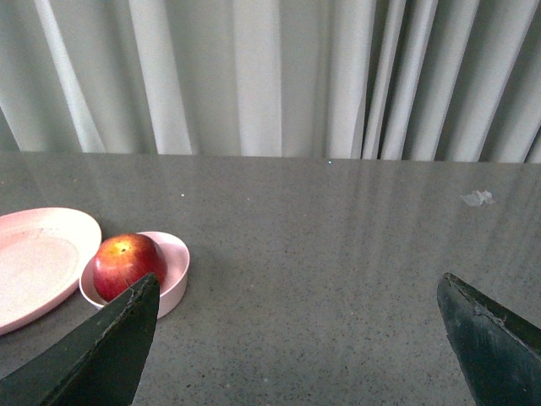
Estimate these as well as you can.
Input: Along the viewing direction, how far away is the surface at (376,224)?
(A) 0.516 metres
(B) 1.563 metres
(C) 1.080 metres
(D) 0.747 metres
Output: A
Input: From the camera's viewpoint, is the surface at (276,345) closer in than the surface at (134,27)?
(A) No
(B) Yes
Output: B
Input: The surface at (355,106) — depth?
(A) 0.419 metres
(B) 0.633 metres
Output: B
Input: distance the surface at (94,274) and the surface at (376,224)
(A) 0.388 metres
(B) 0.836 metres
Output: A
